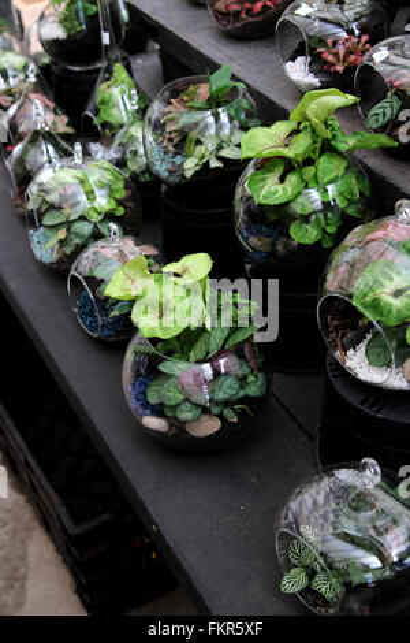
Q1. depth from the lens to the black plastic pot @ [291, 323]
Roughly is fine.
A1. approximately 1.4 m

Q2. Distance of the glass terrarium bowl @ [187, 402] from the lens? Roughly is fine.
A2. approximately 1.2 m

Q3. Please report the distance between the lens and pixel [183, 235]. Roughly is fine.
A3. approximately 1.5 m

